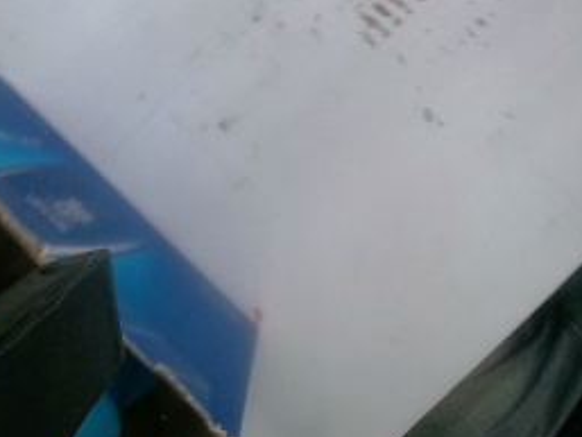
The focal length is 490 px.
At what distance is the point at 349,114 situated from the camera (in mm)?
342

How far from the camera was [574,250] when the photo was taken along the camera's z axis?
1.174 feet

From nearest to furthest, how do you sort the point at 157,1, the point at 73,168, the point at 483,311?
the point at 73,168, the point at 157,1, the point at 483,311

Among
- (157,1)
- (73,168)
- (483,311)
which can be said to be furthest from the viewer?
(483,311)

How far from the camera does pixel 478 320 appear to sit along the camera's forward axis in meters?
0.358

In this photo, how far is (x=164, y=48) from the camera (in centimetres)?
33.4

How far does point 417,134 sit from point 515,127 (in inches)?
2.84

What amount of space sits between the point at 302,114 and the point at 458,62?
0.117m

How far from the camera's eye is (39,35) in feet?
1.083

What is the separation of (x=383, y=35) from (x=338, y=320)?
0.203 m

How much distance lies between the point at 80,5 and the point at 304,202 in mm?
198

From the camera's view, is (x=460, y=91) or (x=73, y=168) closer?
(x=73, y=168)

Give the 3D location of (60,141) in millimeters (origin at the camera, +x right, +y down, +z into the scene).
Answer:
(-146, -49, 316)

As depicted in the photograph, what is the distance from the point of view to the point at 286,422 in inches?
14.02

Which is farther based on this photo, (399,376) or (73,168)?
(399,376)

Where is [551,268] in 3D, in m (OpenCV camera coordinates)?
(0.195, 0.037, 0.358)

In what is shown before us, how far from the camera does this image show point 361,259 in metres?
0.350

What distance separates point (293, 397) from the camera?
35.5cm

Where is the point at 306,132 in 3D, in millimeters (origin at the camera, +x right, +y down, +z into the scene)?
(11, -60, 342)

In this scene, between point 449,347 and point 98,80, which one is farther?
point 449,347

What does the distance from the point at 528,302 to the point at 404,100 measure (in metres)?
0.176

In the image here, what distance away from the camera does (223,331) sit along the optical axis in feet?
0.916

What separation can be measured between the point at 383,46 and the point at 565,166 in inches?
6.27
